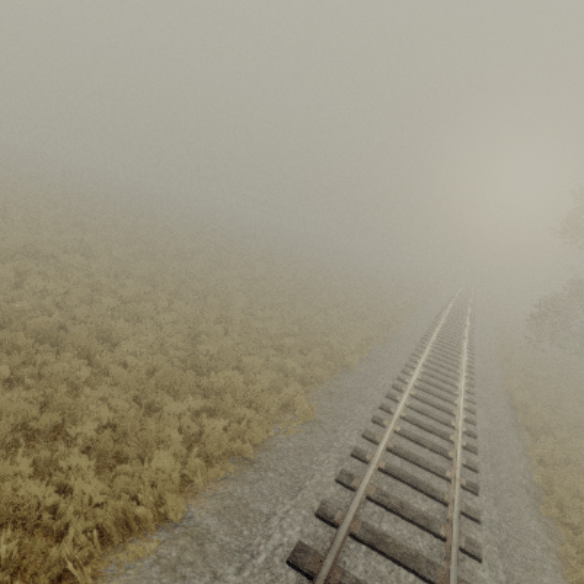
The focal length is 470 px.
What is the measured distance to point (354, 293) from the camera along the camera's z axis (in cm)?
3307

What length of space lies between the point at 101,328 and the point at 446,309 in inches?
1256

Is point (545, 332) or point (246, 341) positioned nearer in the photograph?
point (246, 341)

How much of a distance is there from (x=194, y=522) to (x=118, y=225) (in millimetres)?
24434

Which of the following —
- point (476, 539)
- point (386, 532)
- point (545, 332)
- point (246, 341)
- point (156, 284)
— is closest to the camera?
point (386, 532)

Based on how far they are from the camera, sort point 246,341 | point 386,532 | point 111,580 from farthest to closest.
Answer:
1. point 246,341
2. point 386,532
3. point 111,580

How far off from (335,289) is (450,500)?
21.3 m

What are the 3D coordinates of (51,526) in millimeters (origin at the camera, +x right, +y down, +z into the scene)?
(-3201, 3105, 6032)

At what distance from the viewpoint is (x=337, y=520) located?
734 cm

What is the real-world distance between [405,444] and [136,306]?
27.5 feet

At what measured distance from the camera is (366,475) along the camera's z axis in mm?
8603

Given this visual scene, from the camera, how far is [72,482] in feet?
20.9

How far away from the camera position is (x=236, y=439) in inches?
369

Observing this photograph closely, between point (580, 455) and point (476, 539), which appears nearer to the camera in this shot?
point (476, 539)

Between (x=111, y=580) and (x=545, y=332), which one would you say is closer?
(x=111, y=580)

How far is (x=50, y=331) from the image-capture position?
10496mm

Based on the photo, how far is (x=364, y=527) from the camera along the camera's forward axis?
744 centimetres

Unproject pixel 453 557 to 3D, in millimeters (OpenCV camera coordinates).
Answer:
(2341, 3895, 7257)

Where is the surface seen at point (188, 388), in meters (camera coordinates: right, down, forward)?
(-2.33, 2.13, 10.28)

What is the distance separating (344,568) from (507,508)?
5240mm

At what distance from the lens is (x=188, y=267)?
23.0 metres

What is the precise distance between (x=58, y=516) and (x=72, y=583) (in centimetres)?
104
